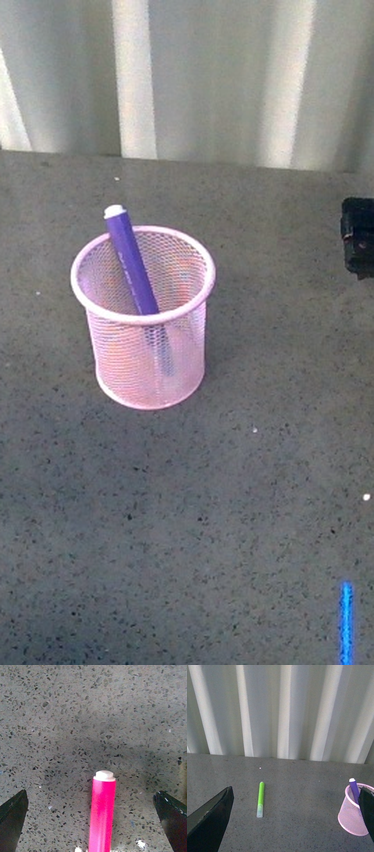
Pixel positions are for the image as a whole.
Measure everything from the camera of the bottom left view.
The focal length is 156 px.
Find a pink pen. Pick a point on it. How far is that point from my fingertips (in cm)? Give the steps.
Where the fingertips would meet: at (87, 795), depth ≈ 10.0 cm
Pink pen: at (102, 813), depth ≈ 10.1 cm
Forward = object depth − fingertip depth = 10.1 − 10.0 = 0.1 cm
Right of the fingertips ≈ 1.0 cm
Down from the fingertips ≈ 1.2 cm
Straight-line distance = √(forward² + right² + down²) = √(0.1² + 1.0² + 1.2²) = 1.6 cm
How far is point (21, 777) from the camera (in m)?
0.117
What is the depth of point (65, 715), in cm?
11.2
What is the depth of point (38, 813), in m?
0.117
